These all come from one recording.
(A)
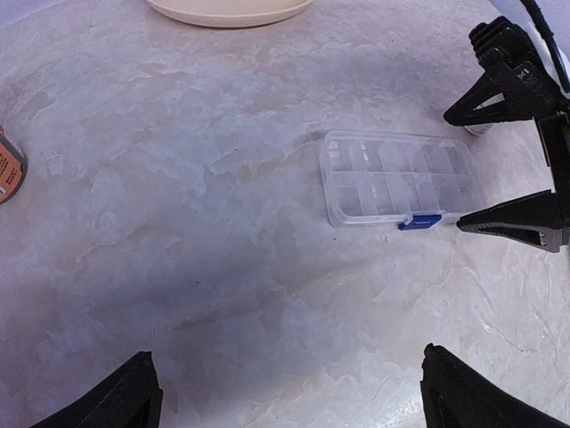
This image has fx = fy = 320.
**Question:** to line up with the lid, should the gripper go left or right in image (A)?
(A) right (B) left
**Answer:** A

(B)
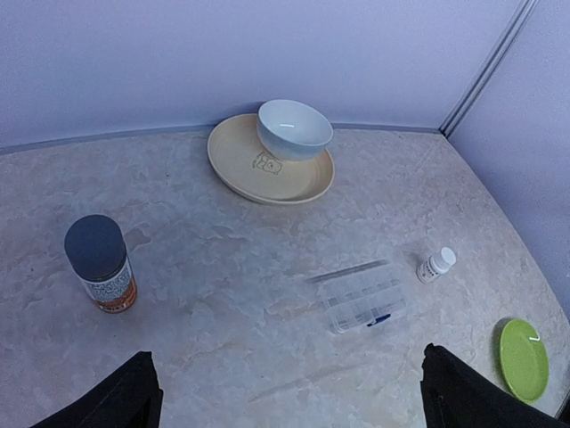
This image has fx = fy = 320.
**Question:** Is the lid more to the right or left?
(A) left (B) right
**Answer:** A

